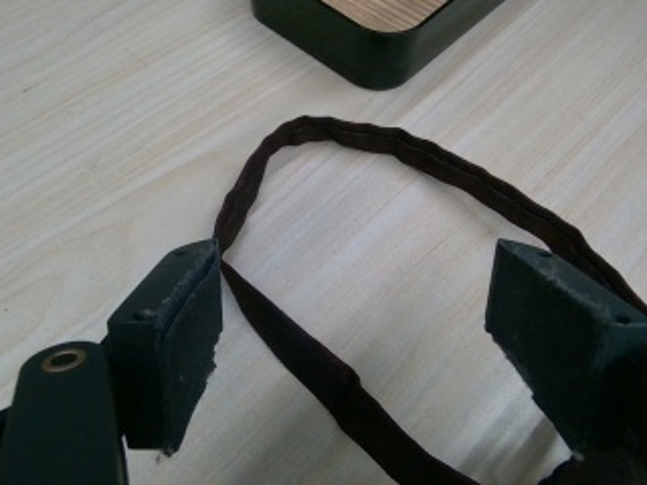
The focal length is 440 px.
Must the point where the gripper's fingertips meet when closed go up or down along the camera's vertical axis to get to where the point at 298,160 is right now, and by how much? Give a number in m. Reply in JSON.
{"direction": "up", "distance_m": 0.041}

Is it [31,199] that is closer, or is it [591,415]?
[591,415]

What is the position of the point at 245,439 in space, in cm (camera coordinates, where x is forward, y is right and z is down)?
(13.3, -2.4, 6.0)

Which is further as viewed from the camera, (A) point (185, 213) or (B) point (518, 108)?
(B) point (518, 108)

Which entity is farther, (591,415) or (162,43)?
(162,43)

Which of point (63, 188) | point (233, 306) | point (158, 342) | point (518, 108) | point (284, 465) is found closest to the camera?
point (158, 342)

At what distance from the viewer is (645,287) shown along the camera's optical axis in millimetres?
161

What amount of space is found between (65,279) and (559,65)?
0.237m

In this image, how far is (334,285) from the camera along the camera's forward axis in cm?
15.8

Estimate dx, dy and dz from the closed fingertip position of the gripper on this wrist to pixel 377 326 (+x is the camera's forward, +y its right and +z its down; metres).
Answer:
(0.038, 0.010, 0.021)

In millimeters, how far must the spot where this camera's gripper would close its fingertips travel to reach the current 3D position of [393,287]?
48

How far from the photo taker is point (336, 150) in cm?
18.5

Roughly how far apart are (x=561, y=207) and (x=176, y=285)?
0.517ft

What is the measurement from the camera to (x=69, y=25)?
216 millimetres

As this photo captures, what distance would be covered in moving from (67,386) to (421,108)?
17.8cm

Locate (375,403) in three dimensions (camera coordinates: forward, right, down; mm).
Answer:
(139, 16, 51)

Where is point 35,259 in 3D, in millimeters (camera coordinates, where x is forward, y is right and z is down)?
(159, -106, 6)

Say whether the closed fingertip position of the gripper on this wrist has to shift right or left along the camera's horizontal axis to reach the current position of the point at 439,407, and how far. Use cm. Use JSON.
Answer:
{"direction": "right", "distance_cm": 2.9}

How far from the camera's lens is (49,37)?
8.33 inches

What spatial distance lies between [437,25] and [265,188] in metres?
0.103

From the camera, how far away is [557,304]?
0.078 meters

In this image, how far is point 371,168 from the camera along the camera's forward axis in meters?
0.181

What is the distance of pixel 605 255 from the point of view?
0.167 meters

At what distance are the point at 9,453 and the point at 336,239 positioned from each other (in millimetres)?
126

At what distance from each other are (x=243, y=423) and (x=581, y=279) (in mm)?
103

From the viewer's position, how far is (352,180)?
178 millimetres

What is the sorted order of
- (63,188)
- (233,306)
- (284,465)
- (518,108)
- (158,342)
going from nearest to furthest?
(158,342)
(284,465)
(233,306)
(63,188)
(518,108)
